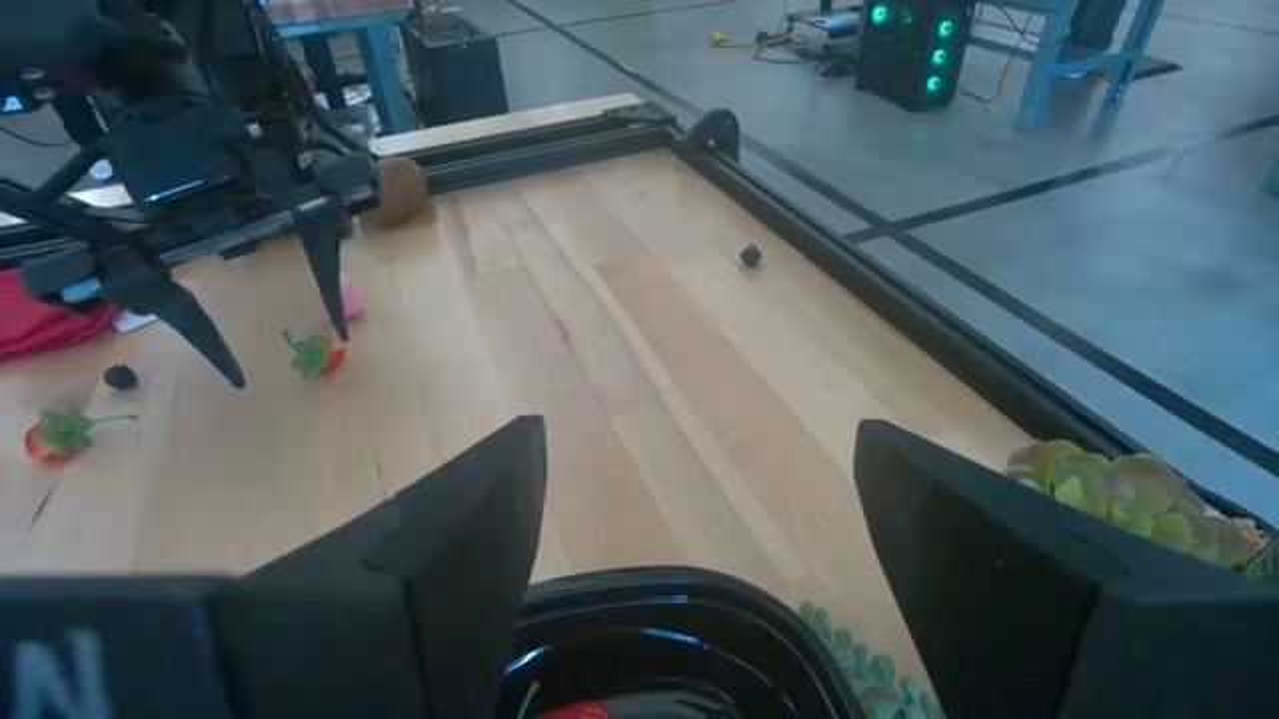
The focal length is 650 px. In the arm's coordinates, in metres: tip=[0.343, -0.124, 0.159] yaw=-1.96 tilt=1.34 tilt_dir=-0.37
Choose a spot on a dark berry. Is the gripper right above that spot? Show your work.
Dark berry: at (122, 378)
Where the gripper would land: below the picture
Gap right in the picture ≈ -0.342 m
Gap up in the picture ≈ 0.244 m
Picture right, in the arm's axes = (cos(yaw), sin(yaw)) = (cos(-1.96), sin(-1.96)) = (-0.379, -0.925)
Picture up, in the arm's axes = (-sin(yaw), cos(yaw)) = (0.925, -0.379)
Move = gap right * picture right + gap up * picture up = -0.342 * (-0.379, -0.925) + 0.244 * (0.925, -0.379) = (0.355, 0.224) m
Target = tip + move = (0.343, -0.124) + (0.355, 0.224) = (0.698, 0.100) m
Length of the move = sqrt(0.355^2 + 0.224^2) = 0.420 m
Lined up (within 0.02 m)? 0.420 >= 0.02, so no
